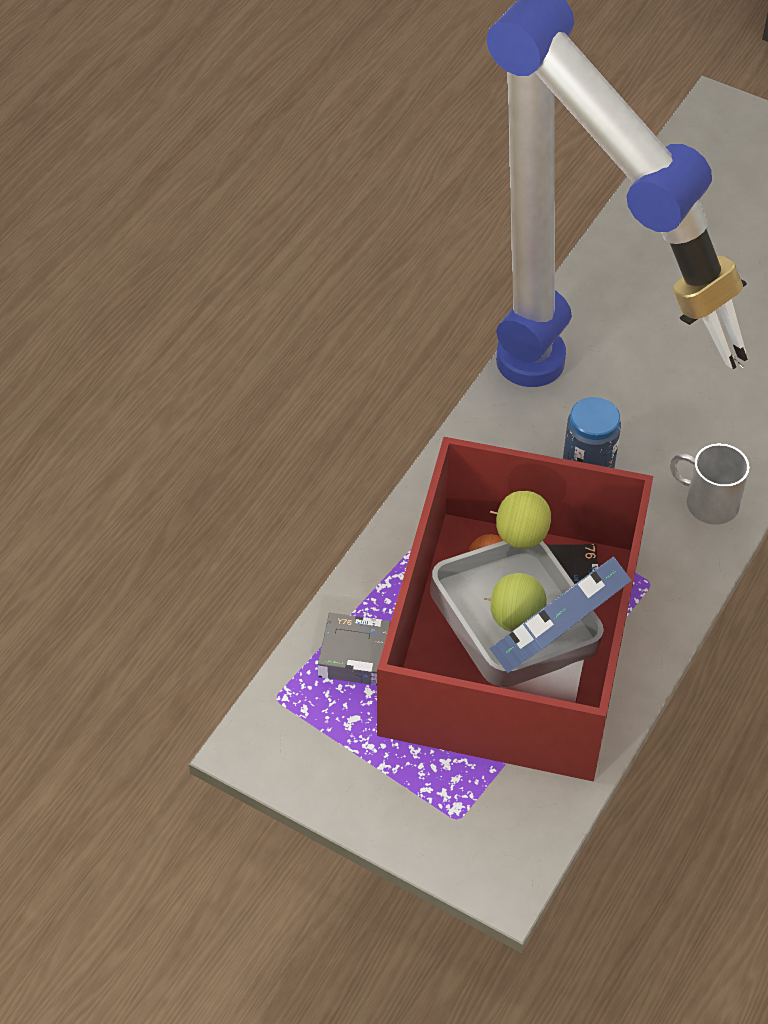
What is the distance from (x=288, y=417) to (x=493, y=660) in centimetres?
128.3

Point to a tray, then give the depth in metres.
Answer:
(476, 620), 2.670 metres

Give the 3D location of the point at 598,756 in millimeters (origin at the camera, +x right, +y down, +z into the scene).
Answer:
(282, 322, 2572)

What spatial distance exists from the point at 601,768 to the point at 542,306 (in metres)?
0.721

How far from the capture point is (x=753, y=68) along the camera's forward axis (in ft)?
14.520

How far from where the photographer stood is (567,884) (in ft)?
10.528

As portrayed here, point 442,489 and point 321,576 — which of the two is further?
point 321,576

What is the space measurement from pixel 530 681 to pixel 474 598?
14.5 centimetres

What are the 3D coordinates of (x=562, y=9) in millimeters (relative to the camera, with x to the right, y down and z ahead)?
(235, -660, 2567)

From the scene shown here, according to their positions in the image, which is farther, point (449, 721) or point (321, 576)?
point (321, 576)

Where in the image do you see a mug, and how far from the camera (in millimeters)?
[714,482], 2928 millimeters

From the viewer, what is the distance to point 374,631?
272.7 centimetres

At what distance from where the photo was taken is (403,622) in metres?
2.630

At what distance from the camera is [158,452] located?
3.749 meters

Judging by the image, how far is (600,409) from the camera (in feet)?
9.365

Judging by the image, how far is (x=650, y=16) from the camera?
14.873 feet

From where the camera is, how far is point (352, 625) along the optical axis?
2.733m

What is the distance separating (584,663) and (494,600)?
19.7cm

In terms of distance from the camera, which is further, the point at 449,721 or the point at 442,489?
the point at 442,489
